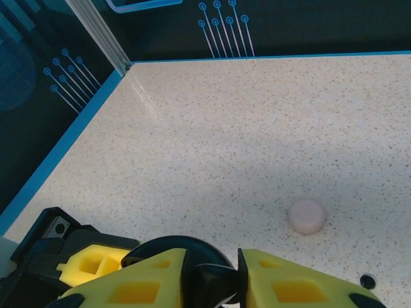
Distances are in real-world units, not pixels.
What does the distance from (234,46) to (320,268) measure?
53.5 cm

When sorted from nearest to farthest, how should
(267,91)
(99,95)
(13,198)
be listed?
1. (267,91)
2. (13,198)
3. (99,95)

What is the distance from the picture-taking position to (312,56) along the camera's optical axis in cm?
60.9

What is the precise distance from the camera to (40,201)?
63.4 centimetres

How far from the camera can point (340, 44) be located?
590 millimetres

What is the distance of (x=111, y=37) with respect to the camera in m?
0.840

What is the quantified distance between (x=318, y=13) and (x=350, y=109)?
0.210m

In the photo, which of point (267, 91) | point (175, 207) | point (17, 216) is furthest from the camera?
point (17, 216)

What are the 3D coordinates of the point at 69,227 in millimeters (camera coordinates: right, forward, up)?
(-83, 176, -45)

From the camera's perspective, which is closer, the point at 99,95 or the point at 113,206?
the point at 113,206

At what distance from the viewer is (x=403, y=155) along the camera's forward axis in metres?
0.409

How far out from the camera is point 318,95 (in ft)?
1.752

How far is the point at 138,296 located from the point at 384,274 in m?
0.363

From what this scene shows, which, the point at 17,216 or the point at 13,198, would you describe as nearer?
the point at 17,216

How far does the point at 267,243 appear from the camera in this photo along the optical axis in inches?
15.87

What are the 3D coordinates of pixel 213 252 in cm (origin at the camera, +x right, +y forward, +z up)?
(0.3, 10.5, -3.6)

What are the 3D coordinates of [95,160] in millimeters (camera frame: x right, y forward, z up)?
(-248, 654, -13)

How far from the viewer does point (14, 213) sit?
0.647m

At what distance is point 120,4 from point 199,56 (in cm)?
23.8

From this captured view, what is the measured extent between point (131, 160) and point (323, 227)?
39.6 cm

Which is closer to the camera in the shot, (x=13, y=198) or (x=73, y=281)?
(x=73, y=281)

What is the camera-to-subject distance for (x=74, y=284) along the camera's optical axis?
130 millimetres

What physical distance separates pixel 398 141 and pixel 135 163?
0.469 meters
